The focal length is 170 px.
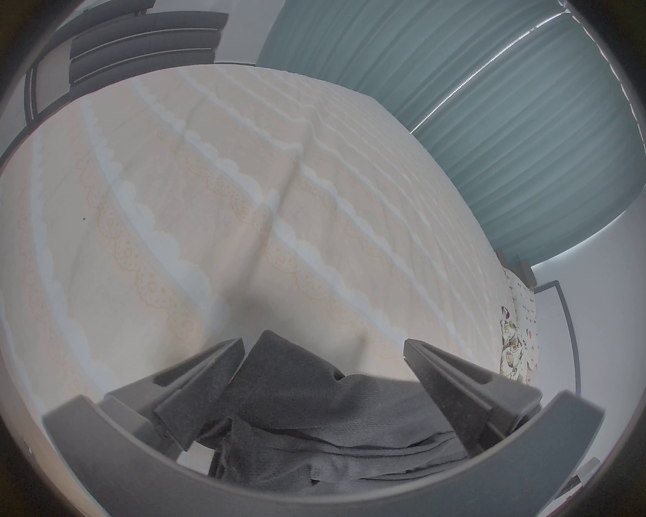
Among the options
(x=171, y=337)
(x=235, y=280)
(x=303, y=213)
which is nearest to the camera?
(x=171, y=337)

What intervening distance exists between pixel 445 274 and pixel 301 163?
0.912ft

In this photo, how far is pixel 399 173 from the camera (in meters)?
0.318

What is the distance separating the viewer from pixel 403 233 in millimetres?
224

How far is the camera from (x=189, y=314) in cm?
7.7

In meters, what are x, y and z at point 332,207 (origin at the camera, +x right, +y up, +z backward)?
(0.010, 0.051, -0.168)

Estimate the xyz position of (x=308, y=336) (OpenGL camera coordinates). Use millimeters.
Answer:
(-9, -51, -108)

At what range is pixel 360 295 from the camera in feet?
0.474

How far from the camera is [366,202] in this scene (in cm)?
20.4

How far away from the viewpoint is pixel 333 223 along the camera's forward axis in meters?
0.160

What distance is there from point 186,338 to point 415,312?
204 millimetres

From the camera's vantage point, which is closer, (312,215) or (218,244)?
(218,244)

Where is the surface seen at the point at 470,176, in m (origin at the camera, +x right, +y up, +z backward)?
(1.157, 0.644, -1.031)

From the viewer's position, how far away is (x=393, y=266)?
18.3 cm

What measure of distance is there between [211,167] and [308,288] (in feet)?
0.408

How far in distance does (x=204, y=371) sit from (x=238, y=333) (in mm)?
33

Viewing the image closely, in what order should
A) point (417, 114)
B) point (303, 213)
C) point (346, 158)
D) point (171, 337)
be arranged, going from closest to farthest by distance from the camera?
point (171, 337) < point (303, 213) < point (346, 158) < point (417, 114)

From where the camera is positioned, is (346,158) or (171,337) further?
(346,158)

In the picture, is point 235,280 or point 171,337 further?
point 235,280

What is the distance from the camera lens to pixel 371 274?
0.527 feet

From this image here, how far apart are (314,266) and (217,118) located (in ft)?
0.627

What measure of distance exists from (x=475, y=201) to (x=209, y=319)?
1763mm

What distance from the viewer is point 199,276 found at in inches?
3.43
